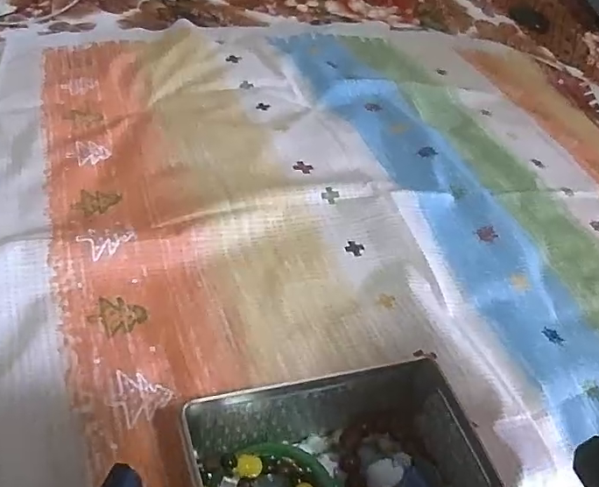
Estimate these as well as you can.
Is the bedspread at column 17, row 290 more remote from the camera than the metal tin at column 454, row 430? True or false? True.
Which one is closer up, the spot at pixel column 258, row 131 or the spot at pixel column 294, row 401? spot at pixel column 294, row 401
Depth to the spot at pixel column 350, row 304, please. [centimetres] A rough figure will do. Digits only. 39
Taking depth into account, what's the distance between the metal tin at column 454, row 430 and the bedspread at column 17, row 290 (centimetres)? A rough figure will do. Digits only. 29
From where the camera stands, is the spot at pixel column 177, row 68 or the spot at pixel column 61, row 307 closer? spot at pixel column 61, row 307
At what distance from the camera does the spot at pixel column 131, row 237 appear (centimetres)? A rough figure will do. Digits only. 38
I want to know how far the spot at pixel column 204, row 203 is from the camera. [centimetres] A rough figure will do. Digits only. 43
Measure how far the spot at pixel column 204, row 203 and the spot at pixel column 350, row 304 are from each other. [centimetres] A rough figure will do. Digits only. 14
